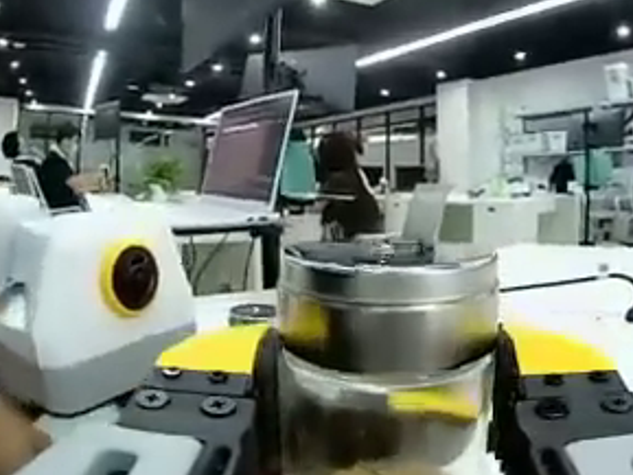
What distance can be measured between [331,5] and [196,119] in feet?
7.94

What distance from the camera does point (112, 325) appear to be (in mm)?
140

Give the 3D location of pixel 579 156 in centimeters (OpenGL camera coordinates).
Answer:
(225.1, 61.4, -347.5)

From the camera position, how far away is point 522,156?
5.03m

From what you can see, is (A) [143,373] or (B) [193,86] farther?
(B) [193,86]

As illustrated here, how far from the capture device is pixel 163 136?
5.57 m

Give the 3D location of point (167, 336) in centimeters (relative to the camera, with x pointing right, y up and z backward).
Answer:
(-5.5, -3.8, -16.3)

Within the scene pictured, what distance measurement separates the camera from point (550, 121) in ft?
15.79

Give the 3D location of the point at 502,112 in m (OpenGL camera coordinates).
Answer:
(2.271, 1.477, -5.163)

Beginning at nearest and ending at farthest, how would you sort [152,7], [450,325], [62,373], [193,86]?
[450,325] < [62,373] < [152,7] < [193,86]

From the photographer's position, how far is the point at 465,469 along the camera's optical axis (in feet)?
0.31

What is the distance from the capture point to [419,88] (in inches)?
223.73

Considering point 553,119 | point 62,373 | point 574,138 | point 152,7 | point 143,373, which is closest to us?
point 62,373

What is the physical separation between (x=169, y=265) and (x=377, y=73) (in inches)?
224.08

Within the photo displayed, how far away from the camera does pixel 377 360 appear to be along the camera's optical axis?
0.09 meters

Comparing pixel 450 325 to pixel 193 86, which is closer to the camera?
pixel 450 325

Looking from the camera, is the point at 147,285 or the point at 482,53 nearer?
the point at 147,285

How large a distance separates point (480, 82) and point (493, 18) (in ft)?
5.05

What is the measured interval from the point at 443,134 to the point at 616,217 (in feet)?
7.90

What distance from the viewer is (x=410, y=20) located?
4465 millimetres

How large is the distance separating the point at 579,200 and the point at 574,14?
211.9cm

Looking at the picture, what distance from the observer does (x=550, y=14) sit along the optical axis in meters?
4.12

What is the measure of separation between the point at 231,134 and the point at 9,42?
582.8cm
